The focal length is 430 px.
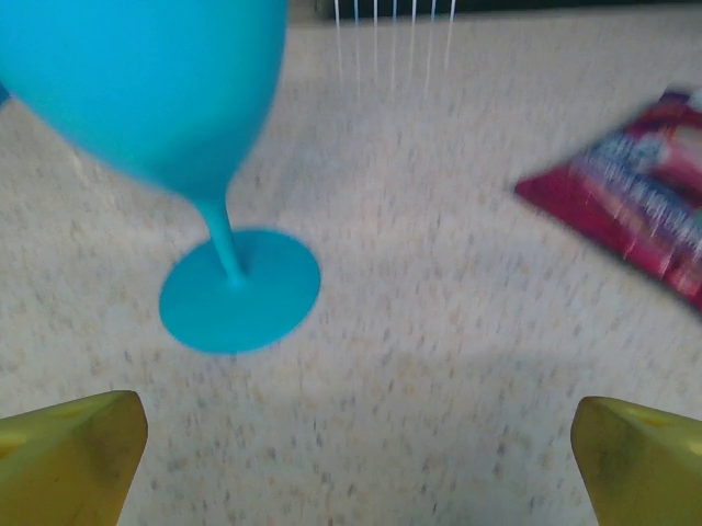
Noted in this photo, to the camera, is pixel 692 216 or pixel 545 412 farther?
pixel 692 216

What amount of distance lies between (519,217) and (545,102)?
126mm

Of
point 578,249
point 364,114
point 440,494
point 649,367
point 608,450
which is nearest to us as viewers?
point 608,450

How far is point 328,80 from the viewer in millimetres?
336

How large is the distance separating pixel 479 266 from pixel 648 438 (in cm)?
13.3

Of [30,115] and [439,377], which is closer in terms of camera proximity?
[439,377]

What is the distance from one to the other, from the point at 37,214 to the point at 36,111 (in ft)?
0.584

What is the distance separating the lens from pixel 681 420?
78 mm

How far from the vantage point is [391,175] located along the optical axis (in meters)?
0.251

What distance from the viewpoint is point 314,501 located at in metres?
0.139

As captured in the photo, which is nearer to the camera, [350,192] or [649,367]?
[649,367]

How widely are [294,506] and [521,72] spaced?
0.333m

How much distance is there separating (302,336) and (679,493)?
136mm

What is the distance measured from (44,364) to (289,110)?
218 millimetres

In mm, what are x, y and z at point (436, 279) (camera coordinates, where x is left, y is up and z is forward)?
(-39, -8, 198)

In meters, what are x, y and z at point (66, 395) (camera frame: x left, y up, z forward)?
(0.113, -0.053, 0.168)

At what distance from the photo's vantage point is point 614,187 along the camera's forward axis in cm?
19.4

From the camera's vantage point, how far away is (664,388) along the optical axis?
15.8 centimetres

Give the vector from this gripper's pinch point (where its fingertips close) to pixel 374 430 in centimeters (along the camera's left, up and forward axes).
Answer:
(-0.7, -2.6, 6.0)

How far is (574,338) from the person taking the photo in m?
0.173

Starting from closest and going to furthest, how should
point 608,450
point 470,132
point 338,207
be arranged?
point 608,450, point 338,207, point 470,132

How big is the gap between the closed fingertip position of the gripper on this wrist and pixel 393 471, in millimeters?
63

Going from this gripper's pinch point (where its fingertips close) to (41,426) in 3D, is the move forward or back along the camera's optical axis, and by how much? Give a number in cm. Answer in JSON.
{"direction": "back", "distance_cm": 1.8}

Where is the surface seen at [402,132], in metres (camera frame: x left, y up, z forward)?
(-0.034, 0.086, 0.281)

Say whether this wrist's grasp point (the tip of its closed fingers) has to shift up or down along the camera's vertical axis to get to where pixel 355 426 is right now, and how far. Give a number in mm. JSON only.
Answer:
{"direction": "down", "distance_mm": 25}

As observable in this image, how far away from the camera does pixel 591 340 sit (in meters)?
0.172

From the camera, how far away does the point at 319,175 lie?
0.835 feet
